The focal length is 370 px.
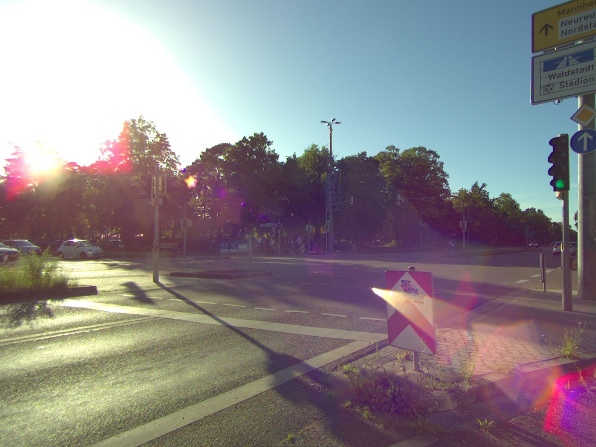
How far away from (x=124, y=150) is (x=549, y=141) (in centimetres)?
5066

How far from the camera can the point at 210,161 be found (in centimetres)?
6733

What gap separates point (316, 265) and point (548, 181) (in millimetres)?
10811

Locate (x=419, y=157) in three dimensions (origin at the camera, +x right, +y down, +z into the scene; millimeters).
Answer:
(24507, -12800, 75048)

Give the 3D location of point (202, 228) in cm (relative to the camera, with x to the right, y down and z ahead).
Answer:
(-1258, 59, 4789)

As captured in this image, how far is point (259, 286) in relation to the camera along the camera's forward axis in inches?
390

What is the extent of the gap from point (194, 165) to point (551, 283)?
2368 inches

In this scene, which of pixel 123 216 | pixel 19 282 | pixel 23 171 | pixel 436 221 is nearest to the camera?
pixel 19 282

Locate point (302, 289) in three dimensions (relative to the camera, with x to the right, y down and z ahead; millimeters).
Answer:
(120, 1660, 9572)

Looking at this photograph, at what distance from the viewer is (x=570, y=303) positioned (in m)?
8.14

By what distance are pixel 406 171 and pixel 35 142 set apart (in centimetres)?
7232

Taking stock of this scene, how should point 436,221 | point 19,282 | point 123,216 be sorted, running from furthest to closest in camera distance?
point 436,221, point 123,216, point 19,282

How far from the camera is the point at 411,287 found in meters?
10.5

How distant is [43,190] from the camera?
66.1 meters

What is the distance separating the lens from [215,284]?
1024 cm

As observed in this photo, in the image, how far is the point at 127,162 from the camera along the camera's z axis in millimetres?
52850

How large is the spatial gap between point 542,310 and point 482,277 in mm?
6018

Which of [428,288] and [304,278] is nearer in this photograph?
[428,288]

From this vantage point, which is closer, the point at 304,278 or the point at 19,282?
the point at 19,282

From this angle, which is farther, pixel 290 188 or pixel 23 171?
pixel 23 171

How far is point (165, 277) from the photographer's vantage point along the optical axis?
11.5 meters

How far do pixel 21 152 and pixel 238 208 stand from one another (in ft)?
161

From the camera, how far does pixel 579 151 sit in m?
9.36
